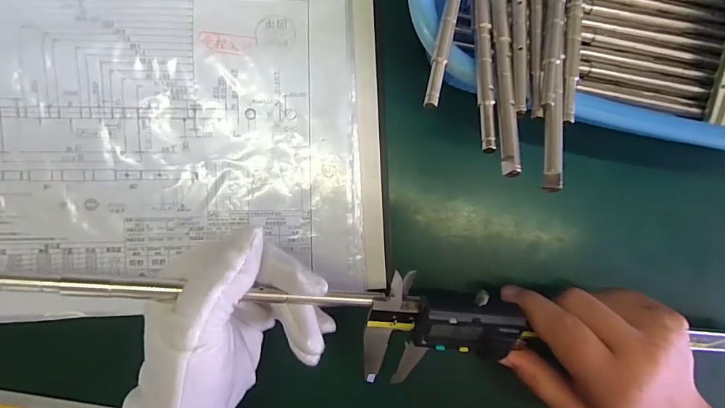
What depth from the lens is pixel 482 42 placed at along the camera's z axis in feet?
0.672

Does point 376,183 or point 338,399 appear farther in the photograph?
point 338,399

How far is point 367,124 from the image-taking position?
274 mm

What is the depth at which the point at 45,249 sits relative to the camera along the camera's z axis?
0.258 m

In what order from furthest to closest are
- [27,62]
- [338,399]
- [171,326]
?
[338,399], [27,62], [171,326]

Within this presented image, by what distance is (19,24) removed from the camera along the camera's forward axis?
10.27 inches

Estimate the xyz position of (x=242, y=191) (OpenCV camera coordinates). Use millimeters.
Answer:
(-76, -8, 265)

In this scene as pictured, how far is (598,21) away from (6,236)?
0.392m

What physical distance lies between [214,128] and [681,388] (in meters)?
0.312

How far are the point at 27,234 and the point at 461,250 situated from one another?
0.273m

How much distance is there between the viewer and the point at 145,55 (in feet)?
0.858

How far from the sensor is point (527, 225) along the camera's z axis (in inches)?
10.97

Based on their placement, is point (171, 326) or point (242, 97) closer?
point (171, 326)

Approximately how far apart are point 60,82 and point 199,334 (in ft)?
0.628

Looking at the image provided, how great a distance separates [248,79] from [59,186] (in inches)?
5.25

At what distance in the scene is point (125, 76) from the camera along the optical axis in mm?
262

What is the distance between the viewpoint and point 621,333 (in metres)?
0.204

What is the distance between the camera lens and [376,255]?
0.272m

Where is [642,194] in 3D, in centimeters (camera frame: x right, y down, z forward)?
(20.2, -0.6, 28.9)

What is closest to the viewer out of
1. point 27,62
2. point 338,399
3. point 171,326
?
point 171,326

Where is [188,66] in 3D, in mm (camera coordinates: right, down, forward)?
(-108, -85, 264)

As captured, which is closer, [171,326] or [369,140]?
[171,326]

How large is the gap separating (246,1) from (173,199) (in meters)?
0.132
